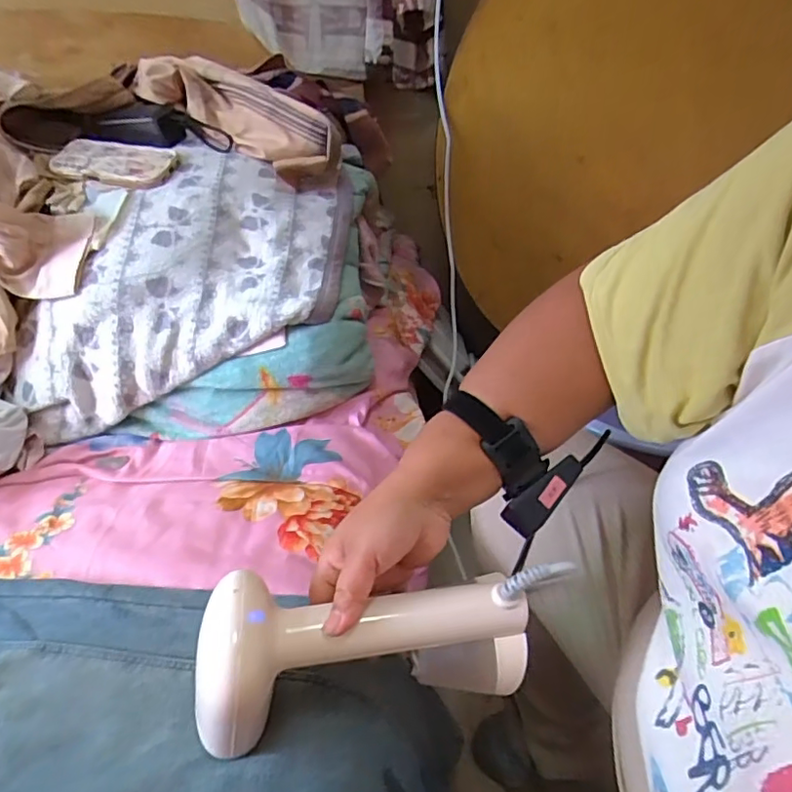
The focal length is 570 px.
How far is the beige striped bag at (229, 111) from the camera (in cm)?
80.7
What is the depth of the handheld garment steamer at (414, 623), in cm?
40.6
